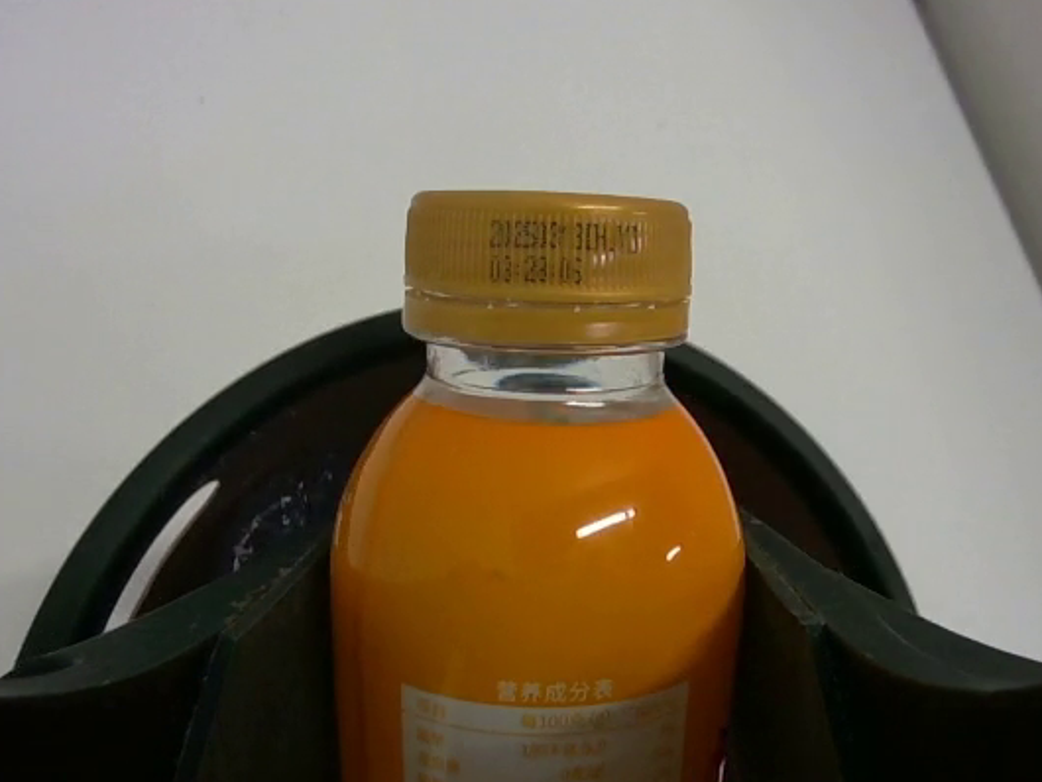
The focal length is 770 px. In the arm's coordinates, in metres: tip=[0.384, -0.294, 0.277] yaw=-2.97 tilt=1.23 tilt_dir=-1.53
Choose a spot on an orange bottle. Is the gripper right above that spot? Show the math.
Orange bottle: pixel (541, 555)
Spot straight below the gripper: (542, 523)
Error right in the image ≈ -0.017 m
Error up in the image ≈ -0.014 m
Image right, in the arm's axes = (cos(yaw), sin(yaw)) = (cos(-2.97), sin(-2.97)) = (-0.985, -0.171)
Image up, in the arm's axes = (-sin(yaw), cos(yaw)) = (0.171, -0.985)
Move = error right × image right + error up × image up = -0.017 × (-0.985, -0.171) + (-0.014) × (0.171, -0.985) = (0.014, 0.017) m
Goal = tip + move = (0.384, -0.294) + (0.014, 0.017) = (0.398, -0.277) m
Length of the move = √(0.014² + 0.017²) = 0.022 m
Lined up (within 0.02 m)? 0.022 ≥ 0.02, so no
